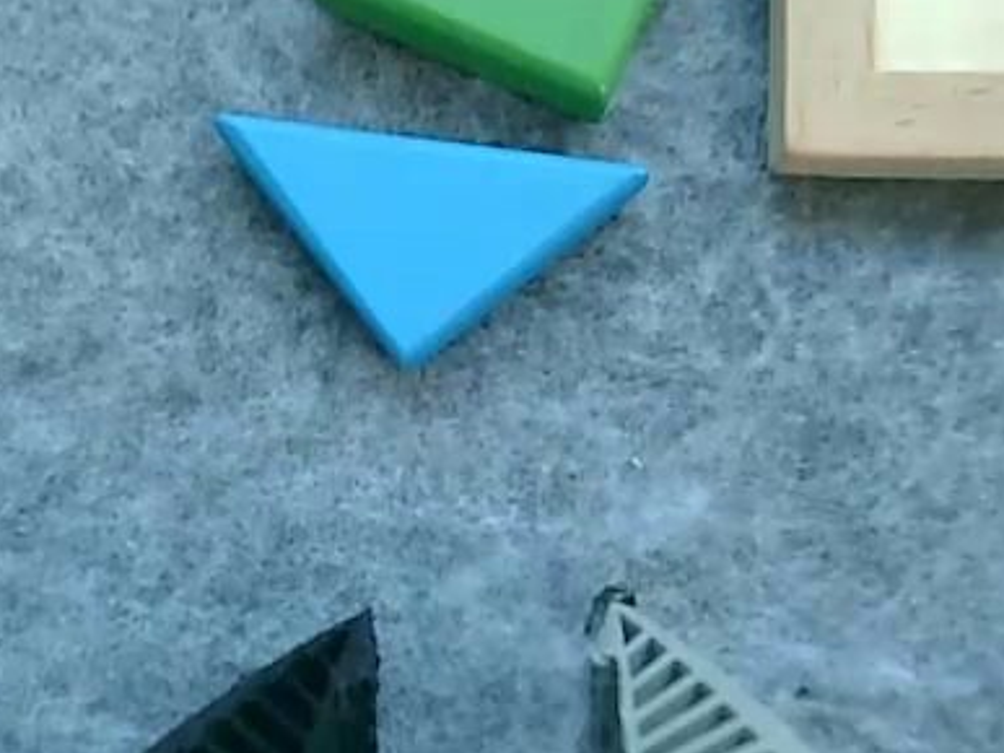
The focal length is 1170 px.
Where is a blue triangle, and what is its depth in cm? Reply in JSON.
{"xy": [426, 216], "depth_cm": 12.2}
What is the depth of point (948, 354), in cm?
12.9
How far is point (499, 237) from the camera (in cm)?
12.2
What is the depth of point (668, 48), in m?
0.13
